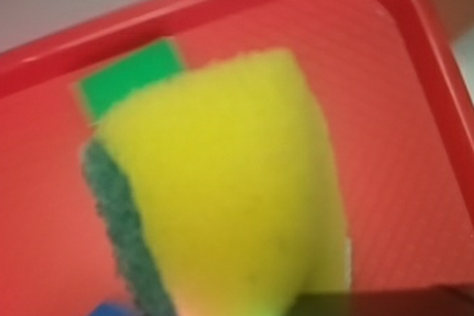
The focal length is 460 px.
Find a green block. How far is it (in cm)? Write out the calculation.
Location: (155, 64)
Edges: (82, 105), (177, 48)
Size in the image = sqrt((177 - 82)^2 + (105 - 48)^2) = 111 px
Real size: about 5.9 cm
Depth = focal length * real size / size in the image = 460 * 5.9 / 111 = 24.5 cm
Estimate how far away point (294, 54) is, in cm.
25.8
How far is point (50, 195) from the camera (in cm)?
25.3
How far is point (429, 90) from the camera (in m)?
0.255
